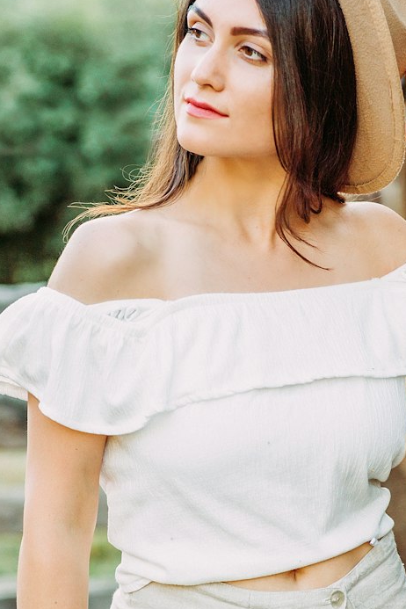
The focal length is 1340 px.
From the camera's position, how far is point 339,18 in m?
1.85

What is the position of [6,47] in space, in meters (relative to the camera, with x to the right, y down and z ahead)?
(-1.34, -1.75, 9.28)

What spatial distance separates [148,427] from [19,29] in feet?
25.8

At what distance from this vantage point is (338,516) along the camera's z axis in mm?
1784

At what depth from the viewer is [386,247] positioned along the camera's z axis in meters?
2.04

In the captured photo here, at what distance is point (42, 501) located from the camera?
170cm

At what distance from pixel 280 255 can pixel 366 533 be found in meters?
0.41

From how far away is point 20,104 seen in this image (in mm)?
9083

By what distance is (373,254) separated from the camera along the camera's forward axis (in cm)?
202

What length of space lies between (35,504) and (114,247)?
352 mm

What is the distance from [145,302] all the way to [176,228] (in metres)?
0.15

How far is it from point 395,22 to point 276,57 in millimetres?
215

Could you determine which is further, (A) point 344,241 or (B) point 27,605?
(A) point 344,241

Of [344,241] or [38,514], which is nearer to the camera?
[38,514]

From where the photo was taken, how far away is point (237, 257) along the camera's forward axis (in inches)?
74.3

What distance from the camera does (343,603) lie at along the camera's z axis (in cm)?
175

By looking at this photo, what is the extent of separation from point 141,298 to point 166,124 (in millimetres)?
385

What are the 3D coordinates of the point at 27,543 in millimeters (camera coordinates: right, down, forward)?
(-224, 305, 1700)

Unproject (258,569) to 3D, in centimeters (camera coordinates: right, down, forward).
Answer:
(7, 34, 171)

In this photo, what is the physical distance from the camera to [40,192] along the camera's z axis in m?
9.25
